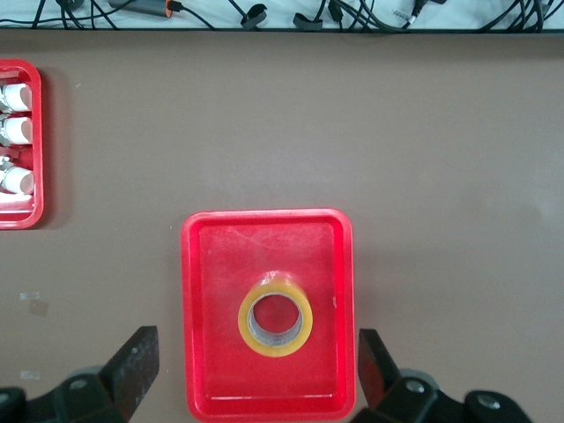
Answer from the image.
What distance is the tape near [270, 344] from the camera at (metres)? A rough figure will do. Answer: 0.51 metres
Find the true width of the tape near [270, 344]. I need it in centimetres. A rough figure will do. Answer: 12 centimetres
